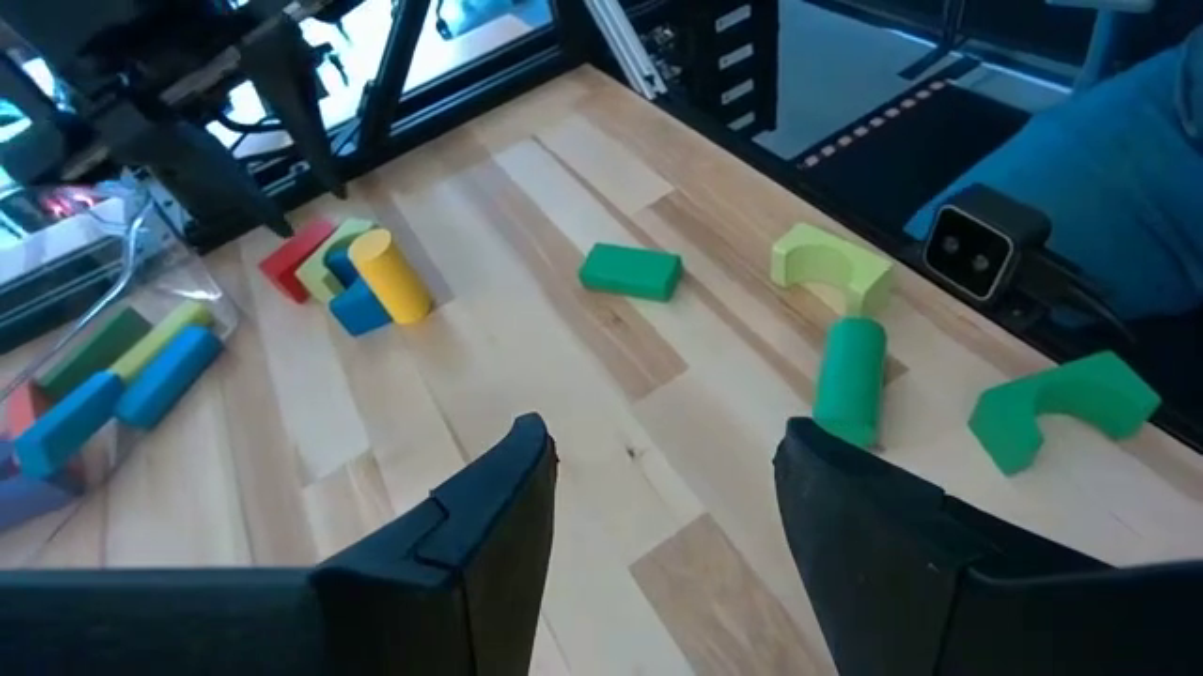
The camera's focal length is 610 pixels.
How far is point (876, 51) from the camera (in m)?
1.98
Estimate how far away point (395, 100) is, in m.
0.52
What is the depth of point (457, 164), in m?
0.53
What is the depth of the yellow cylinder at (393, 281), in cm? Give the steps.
Actual span ≈ 6.5 cm
Endpoints: (363, 236), (419, 320)
Span in pixels = √((419 − 363)² + (320 − 236)²) = 101 px
Distance = focal length × actual span ÷ span in pixels = 610 × 6.5 ÷ 101 = 39.3 cm
